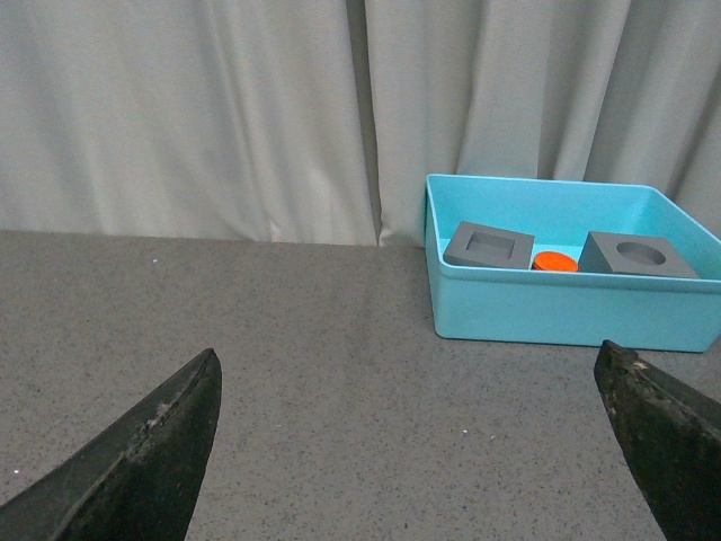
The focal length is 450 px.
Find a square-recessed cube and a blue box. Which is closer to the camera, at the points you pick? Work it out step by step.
Square-recessed cube: pixel (477, 245), depth: about 52.9 cm
Blue box: pixel (507, 304), depth: about 46.6 cm
Comparison: 46.6 < 52.9
Closer to the camera: blue box
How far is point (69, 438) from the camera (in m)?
0.386
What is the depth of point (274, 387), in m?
0.441
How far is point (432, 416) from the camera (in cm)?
41.7
